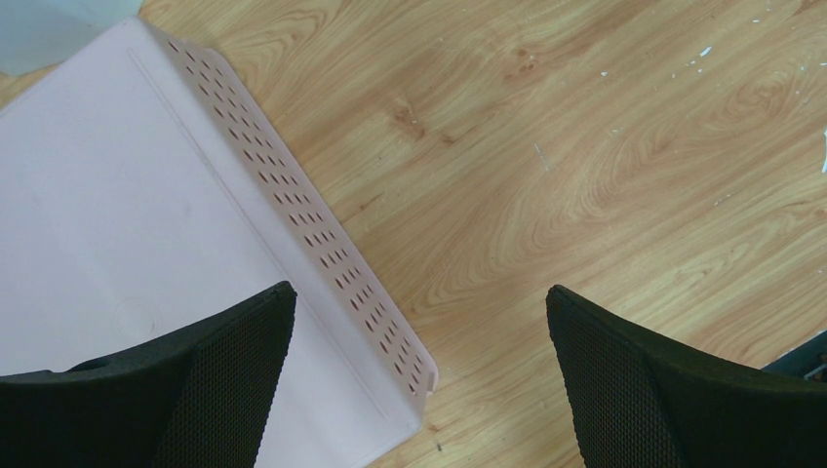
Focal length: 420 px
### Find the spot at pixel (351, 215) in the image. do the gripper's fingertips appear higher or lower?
In the image, the gripper's fingertips appear lower than the spot at pixel (351, 215).

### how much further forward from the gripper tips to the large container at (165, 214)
Measured along the approach axis, the fingertips are short of the large container at (165, 214) by 0.066 meters.

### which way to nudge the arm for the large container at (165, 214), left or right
Relative to the end effector, the large container at (165, 214) falls on the left.

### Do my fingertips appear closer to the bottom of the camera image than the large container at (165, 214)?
Yes.

